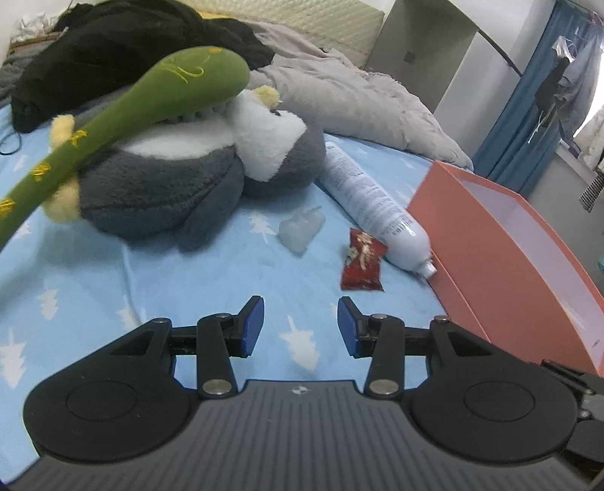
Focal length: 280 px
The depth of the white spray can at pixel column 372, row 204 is 13 in.
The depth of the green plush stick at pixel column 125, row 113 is 7 in.
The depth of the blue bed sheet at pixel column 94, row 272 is 7 in.
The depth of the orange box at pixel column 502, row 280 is 9 in.
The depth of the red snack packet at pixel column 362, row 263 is 11 in.
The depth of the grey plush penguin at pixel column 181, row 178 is 8 in.
